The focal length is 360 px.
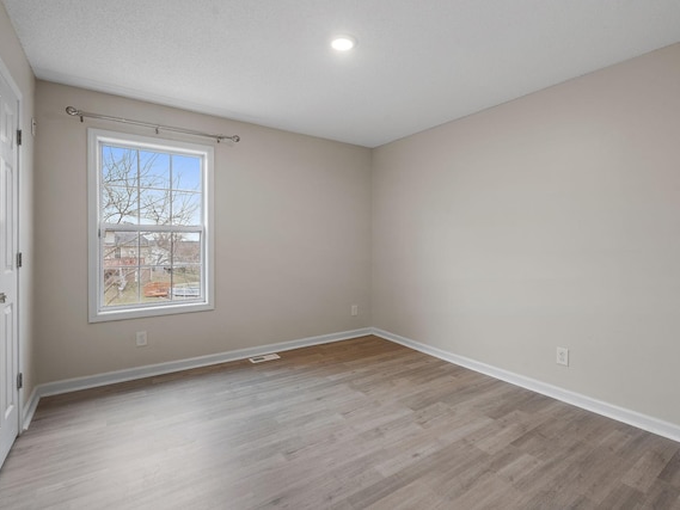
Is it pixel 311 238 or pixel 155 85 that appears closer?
pixel 155 85

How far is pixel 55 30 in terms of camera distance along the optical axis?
2206 mm

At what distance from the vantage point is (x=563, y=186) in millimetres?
2699

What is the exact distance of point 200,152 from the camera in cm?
352

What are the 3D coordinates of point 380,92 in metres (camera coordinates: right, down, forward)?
(0.34, -1.34, 2.95)

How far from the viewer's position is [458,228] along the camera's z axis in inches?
140

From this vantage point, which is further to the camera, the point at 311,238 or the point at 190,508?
the point at 311,238

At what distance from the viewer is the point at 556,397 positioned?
2.74 metres

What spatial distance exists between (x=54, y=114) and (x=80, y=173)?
0.47 metres

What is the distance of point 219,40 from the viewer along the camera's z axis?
224 centimetres

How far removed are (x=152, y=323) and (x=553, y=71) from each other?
12.6 feet

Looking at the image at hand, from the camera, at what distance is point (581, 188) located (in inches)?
102

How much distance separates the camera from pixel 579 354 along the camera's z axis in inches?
103

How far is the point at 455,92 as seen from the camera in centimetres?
292

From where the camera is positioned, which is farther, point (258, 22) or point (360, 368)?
point (360, 368)

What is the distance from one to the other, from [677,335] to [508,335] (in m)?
1.16

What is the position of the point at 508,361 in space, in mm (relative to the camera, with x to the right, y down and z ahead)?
(1492, 939, 3106)

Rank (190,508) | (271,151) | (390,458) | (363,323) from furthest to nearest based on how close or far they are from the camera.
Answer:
(363,323) > (271,151) > (390,458) > (190,508)

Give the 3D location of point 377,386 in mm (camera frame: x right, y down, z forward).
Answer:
(315, 1101, 2995)

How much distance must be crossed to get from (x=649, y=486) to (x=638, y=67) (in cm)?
250

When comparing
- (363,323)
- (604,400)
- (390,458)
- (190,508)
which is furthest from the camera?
(363,323)

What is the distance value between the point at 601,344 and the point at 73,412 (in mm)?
3770

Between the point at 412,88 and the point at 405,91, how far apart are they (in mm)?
71
